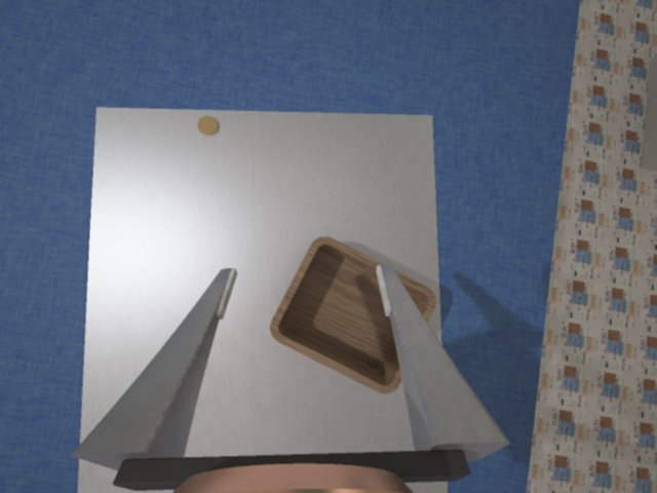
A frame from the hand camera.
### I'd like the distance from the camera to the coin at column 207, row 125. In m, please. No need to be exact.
~0.26 meters

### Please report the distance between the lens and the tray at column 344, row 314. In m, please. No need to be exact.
~0.25 meters

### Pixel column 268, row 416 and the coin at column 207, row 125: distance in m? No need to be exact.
~0.29 meters

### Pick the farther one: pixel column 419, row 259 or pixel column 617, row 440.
Pixel column 617, row 440

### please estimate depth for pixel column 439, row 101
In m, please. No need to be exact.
~0.28 meters

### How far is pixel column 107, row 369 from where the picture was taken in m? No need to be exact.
~0.24 meters

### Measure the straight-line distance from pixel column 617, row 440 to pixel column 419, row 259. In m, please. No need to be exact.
~1.75 meters

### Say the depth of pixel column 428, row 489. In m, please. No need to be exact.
~0.25 meters

